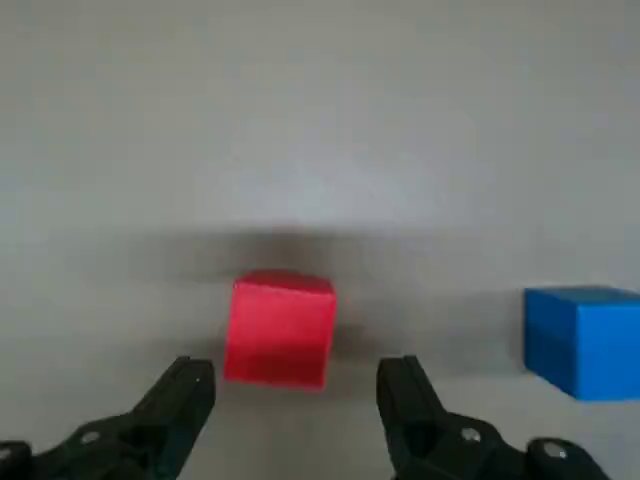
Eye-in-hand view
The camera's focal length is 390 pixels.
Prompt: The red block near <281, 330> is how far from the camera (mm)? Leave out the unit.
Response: 182

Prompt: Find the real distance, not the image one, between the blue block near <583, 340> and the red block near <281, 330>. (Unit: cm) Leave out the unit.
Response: 14.9

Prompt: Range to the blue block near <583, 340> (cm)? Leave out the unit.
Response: 19.0

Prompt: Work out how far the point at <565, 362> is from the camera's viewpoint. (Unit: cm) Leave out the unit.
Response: 20.0

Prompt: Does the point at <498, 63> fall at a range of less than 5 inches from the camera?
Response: No.

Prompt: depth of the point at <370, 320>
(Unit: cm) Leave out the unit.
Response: 23.2

